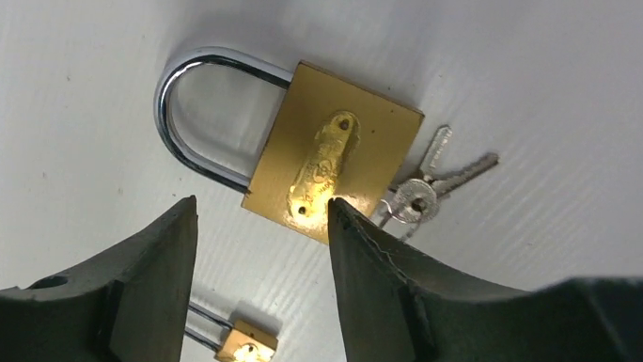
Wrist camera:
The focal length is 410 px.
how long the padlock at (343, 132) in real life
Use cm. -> 10.3 centimeters
